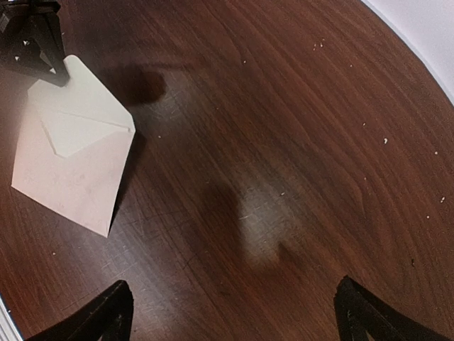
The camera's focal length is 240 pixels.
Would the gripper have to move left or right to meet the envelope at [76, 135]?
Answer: Left, no doubt.
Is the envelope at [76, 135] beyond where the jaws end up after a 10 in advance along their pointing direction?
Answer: no
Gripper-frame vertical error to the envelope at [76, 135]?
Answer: The gripper should go 1.2 in up.
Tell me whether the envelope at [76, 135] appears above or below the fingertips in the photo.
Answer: The envelope at [76, 135] appears above the fingertips in the photo.
